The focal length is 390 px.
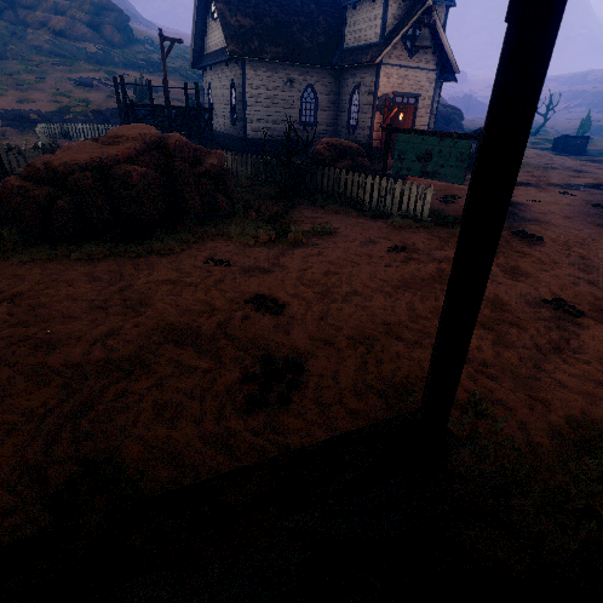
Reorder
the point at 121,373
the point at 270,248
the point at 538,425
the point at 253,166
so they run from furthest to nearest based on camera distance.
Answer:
the point at 253,166 → the point at 270,248 → the point at 121,373 → the point at 538,425

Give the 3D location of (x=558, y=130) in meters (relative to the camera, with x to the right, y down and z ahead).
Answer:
(44.25, -29.35, 65.97)

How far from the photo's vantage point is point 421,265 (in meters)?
7.64

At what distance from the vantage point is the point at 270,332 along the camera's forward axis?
5.08 meters

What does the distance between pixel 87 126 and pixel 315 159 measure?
69.6ft

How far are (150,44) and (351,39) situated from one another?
50.6 m

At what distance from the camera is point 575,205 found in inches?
563

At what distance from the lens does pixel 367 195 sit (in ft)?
38.4

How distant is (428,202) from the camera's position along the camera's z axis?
34.4 feet

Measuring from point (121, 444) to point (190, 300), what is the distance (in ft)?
9.13

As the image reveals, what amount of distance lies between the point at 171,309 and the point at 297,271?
7.92 feet

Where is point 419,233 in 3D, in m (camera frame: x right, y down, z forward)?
(3.01, -1.72, 9.79)

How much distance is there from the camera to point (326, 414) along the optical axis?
12.2 feet

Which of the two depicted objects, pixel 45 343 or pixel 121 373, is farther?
pixel 45 343

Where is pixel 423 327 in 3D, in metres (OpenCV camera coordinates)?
(1.71, 0.37, 5.37)

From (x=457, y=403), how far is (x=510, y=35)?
3.45 metres

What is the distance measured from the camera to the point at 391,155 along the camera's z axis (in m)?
22.0

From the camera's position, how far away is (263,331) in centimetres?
512

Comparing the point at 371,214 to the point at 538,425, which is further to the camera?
the point at 371,214

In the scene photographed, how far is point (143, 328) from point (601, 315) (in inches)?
266

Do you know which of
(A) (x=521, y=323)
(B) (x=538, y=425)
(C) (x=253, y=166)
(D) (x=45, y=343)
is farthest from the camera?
(C) (x=253, y=166)

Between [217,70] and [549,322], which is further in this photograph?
[217,70]

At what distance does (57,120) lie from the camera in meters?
29.4
